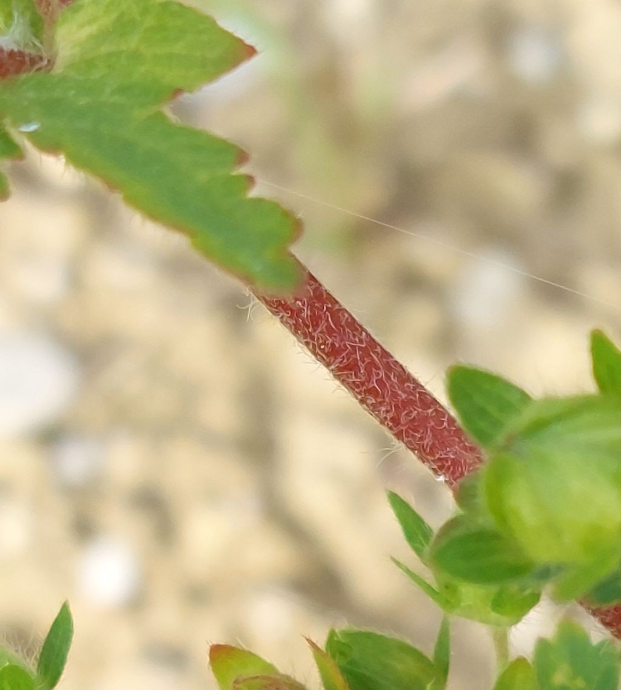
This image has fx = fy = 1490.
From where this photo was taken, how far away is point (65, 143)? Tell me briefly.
The image puts point (65, 143) at a depth of 5.8cm.

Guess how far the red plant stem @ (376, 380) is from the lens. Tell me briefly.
The red plant stem @ (376, 380) is at a depth of 6.6cm.

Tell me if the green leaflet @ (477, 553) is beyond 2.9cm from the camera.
yes

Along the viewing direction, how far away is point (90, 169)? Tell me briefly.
The z-distance from the camera to point (90, 169) is 5.8cm.

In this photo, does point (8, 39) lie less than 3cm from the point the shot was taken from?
no

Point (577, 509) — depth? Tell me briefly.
In camera coordinates, point (577, 509) has a depth of 5.7cm.

